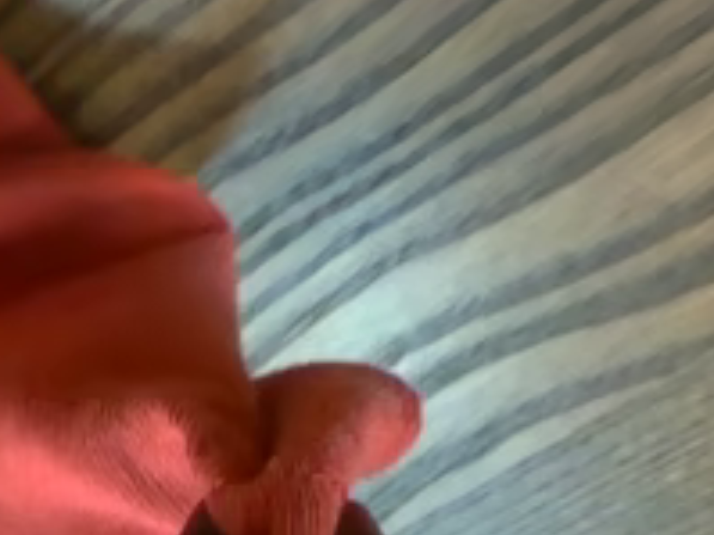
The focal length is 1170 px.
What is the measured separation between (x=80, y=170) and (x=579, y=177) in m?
0.077

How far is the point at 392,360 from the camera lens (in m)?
0.207

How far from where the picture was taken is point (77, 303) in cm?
18.0

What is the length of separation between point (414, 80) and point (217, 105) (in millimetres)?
31

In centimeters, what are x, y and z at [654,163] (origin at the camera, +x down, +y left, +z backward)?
(-1.6, -4.6, -18.1)

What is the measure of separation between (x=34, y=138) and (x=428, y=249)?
0.066 m

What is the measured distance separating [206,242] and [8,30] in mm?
44

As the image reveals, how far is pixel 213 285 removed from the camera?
18.0 cm

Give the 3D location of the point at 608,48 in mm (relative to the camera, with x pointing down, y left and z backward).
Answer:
(-32, -37, -170)

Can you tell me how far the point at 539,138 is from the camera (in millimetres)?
179

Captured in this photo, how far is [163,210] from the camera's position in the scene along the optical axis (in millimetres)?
180

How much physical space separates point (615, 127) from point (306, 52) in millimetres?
48

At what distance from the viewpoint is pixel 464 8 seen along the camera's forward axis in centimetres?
16.7

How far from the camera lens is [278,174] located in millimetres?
185

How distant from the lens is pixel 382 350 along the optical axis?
0.205m

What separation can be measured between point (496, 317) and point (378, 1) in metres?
0.061

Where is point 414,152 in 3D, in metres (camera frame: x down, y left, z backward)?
(-0.018, -0.009, -0.181)

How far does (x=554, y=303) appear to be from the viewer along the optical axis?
0.198m
